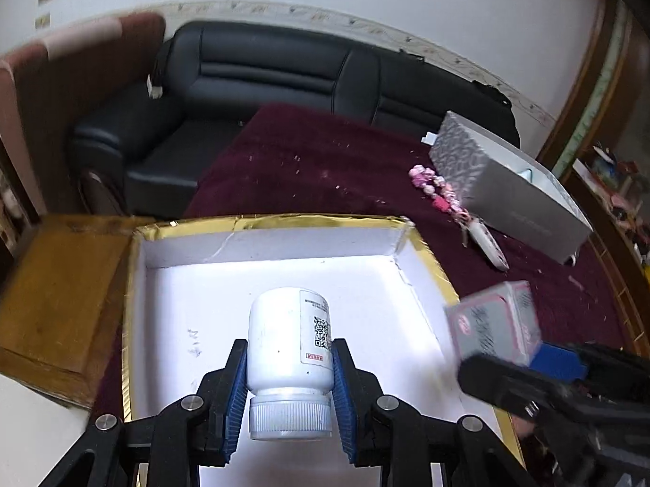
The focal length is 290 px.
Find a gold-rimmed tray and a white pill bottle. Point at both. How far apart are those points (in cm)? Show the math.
Gold-rimmed tray: at (422, 244), depth: about 23.2 cm
White pill bottle: at (285, 333), depth: about 9.9 cm
Gap across the image: about 12.7 cm
Depth gap = 23.2 - 9.9 = 13.3 cm
Straight-line distance = sqrt(gap across the image^2 + depth gap^2) = sqrt(12.7^2 + 13.3^2) = 18.4 cm
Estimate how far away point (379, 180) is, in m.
0.354
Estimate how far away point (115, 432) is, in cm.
6.2
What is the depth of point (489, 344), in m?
0.091
